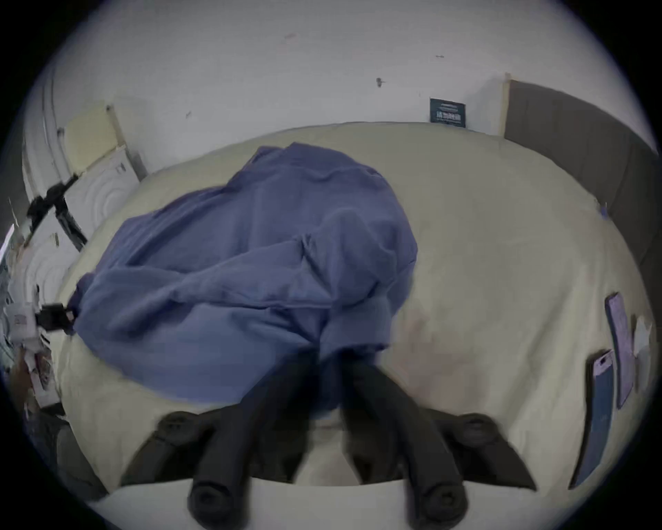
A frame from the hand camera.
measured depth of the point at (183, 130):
72.8 cm.
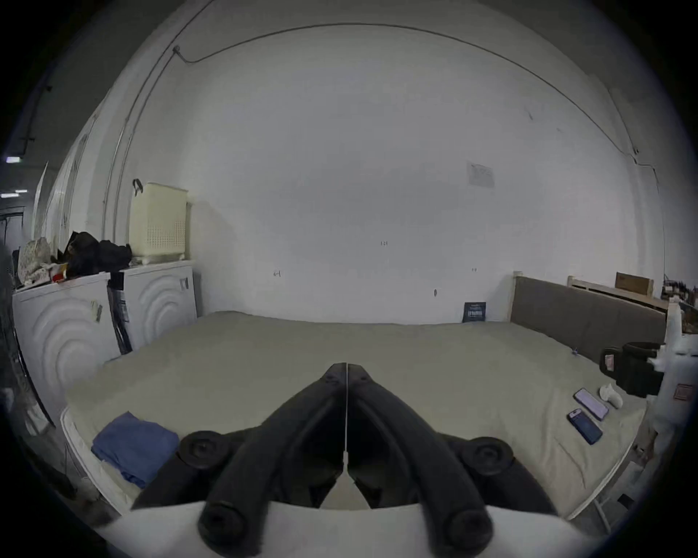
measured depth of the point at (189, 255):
121.9 cm.
